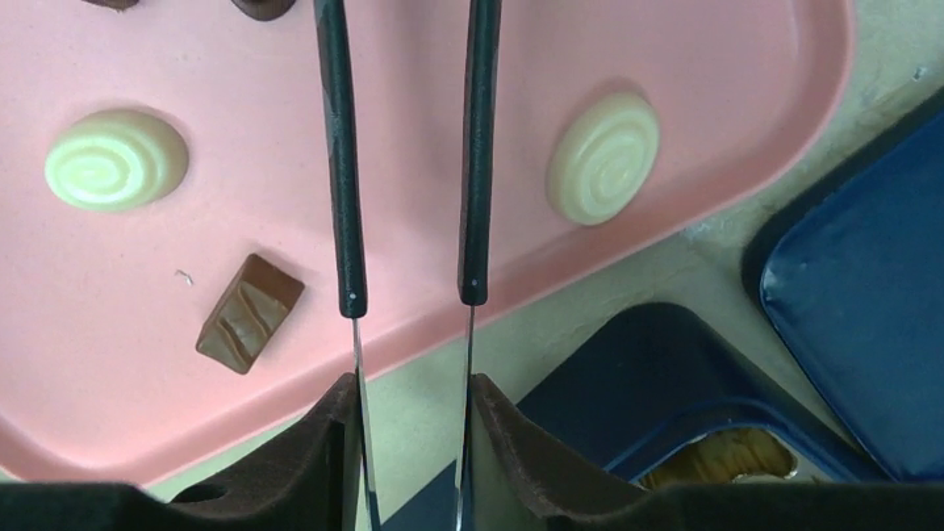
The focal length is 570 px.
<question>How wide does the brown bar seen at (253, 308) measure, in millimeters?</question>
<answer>about 19mm</answer>
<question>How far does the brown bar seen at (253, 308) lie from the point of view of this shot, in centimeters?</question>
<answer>about 17.6cm</answer>
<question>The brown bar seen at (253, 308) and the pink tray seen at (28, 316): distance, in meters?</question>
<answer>about 0.083m</answer>
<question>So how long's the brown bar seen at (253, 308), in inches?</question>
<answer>about 1.4in</answer>
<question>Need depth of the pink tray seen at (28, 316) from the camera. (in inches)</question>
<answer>about 7.5in</answer>
